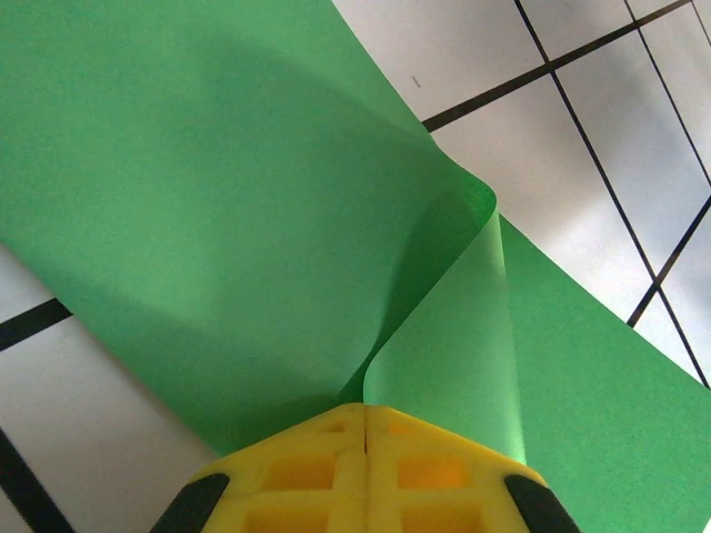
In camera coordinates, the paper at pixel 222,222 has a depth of 0.090 metres.
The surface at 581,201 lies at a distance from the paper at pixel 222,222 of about 0.137 metres.
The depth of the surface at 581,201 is 0.166 metres.
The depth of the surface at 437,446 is 0.073 metres.
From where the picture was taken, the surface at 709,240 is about 0.223 metres away.
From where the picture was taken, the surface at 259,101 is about 0.100 metres away.
